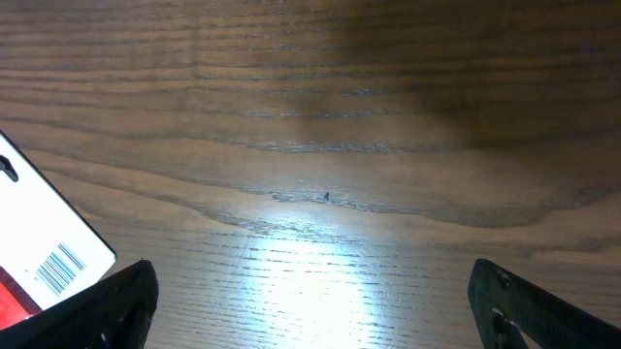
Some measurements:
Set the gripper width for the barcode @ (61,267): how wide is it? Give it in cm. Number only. 2.2
